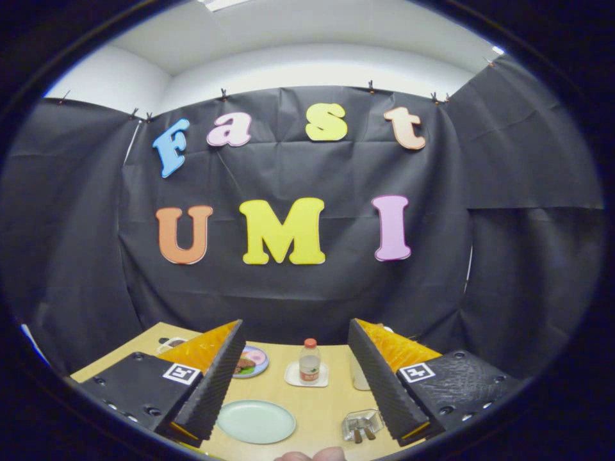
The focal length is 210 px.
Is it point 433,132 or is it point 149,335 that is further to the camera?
point 433,132

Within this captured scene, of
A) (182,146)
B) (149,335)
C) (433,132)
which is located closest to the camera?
(149,335)

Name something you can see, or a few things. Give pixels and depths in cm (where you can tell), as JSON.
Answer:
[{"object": "wooden table", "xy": [324, 409]}, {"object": "red cap", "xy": [310, 342], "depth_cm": 44.1}, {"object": "white cup", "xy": [359, 378], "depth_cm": 40.6}, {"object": "small wire cutlery holder", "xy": [360, 423]}, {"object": "pale green plate", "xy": [255, 421]}, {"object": "patterned dish", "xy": [252, 362], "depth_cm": 56.5}]

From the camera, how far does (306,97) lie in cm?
84.1

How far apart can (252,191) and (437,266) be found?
90.3 centimetres

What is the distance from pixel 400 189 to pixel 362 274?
1.457 feet

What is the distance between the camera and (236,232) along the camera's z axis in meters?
0.83

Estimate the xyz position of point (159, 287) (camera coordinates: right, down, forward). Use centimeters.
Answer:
(-76.0, 33.2, 81.9)

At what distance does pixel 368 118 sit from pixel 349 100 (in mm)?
162

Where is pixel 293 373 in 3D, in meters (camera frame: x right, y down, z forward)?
(-0.038, 0.543, 0.520)

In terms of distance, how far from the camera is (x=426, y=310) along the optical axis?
0.79m

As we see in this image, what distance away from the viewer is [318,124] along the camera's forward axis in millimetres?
836

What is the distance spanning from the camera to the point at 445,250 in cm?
78.0

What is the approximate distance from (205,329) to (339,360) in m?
0.66

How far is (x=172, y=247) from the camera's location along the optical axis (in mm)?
825

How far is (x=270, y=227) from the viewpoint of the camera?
831 millimetres

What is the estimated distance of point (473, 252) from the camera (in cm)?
74.2
